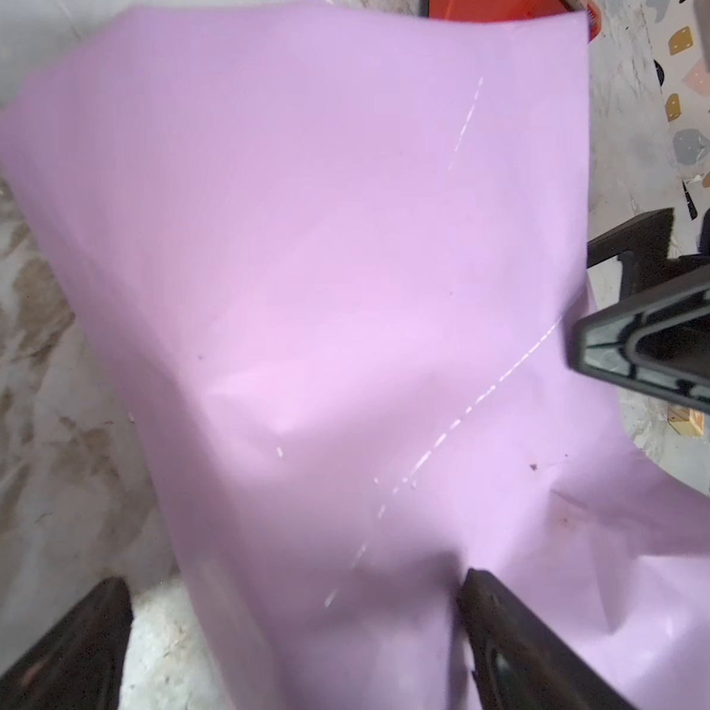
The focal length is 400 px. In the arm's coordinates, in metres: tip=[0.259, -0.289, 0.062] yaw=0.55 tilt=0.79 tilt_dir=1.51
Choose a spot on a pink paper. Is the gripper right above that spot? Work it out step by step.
Pink paper: at (299, 183)
Where the gripper would land: (293, 605)
Error right in the picture ≈ -0.014 m
Error up in the picture ≈ 0.081 m
Picture right, in the arm's axes = (cos(yaw), sin(yaw)) = (cos(0.55), sin(0.55)) = (0.853, 0.523)
Picture up, in the arm's axes = (-sin(yaw), cos(yaw)) = (-0.523, 0.853)
Move = error right × picture right + error up × picture up = -0.014 × (0.853, 0.523) + 0.081 × (-0.523, 0.853) = (-0.054, 0.062) m
Target = tip + move = (0.259, -0.289) + (-0.054, 0.062) = (0.205, -0.227) m
Distance to move = √((-0.054)² + 0.062²) = 0.082 m
Lined up (within 0.02 m)? 0.082 ≥ 0.02, so no
